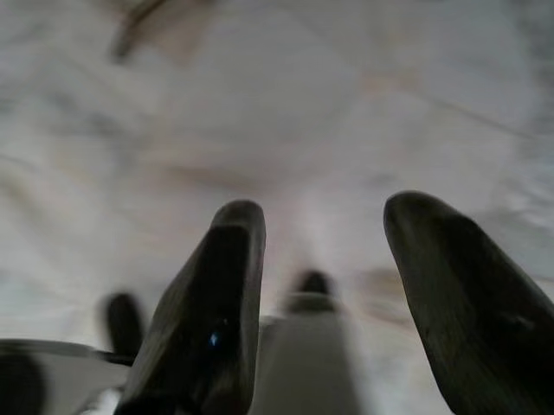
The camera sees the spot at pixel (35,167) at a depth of 0.777 m.
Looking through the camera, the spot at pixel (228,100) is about 0.754 m away.
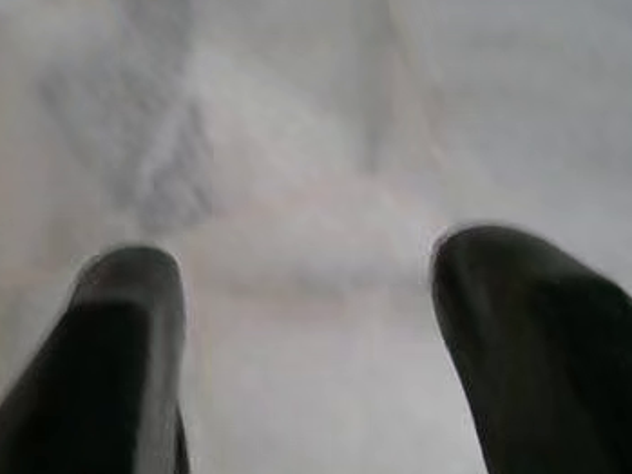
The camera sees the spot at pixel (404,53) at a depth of 0.724 m.
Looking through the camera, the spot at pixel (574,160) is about 0.737 m away.
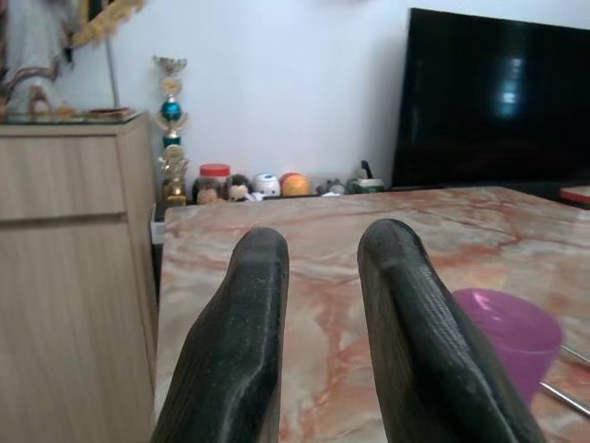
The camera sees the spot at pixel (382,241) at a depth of 0.093 m.
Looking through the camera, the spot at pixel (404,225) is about 0.100 m away.
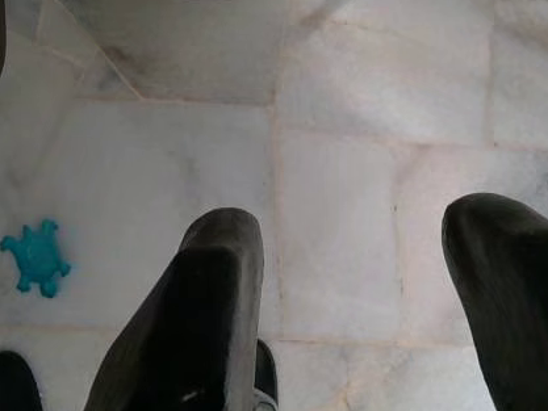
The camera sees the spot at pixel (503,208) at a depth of 0.088 m.
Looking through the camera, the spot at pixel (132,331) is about 0.064 m away.
